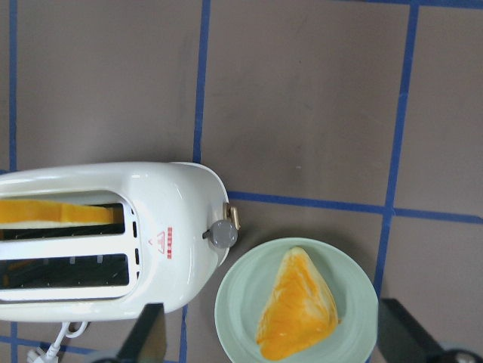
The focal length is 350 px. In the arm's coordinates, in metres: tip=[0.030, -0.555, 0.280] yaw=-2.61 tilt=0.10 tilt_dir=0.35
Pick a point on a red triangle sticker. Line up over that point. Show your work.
Red triangle sticker: at (167, 242)
Where the gripper would land: (275, 211)
Offset right in the image ~ -0.084 m
Offset up in the image ~ 0.003 m
Image right, in the arm's axes = (cos(yaw), sin(yaw)) = (cos(-2.61), sin(-2.61)) = (-0.862, -0.507)
Image up, in the arm's axes = (-sin(yaw), cos(yaw)) = (0.507, -0.862)
Move = offset right * image right + offset up * image up = -0.084 * (-0.862, -0.507) + 0.003 * (0.507, -0.862) = (0.074, 0.040) m
Target = tip + move = (0.030, -0.555) + (0.074, 0.040) = (0.104, -0.515) m
Length of the move = sqrt(0.074**2 + 0.040**2) = 0.084 m
Lined up already (within 0.02 m)? 0.084 >= 0.02, so no
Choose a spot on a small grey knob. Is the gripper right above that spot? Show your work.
Small grey knob: at (223, 234)
Where the gripper would land: (275, 211)
Offset right in the image ~ -0.043 m
Offset up in the image ~ 0.003 m
Image right, in the arm's axes = (cos(yaw), sin(yaw)) = (cos(-2.61), sin(-2.61)) = (-0.862, -0.507)
Image up, in the arm's axes = (-sin(yaw), cos(yaw)) = (0.507, -0.862)
Move = offset right * image right + offset up * image up = -0.043 * (-0.862, -0.507) + 0.003 * (0.507, -0.862) = (0.039, 0.019) m
Target = tip + move = (0.030, -0.555) + (0.039, 0.019) = (0.069, -0.536) m
Length of the move = sqrt(0.039**2 + 0.019**2) = 0.043 m
Lined up (within 0.02 m)? 0.043 >= 0.02, so no
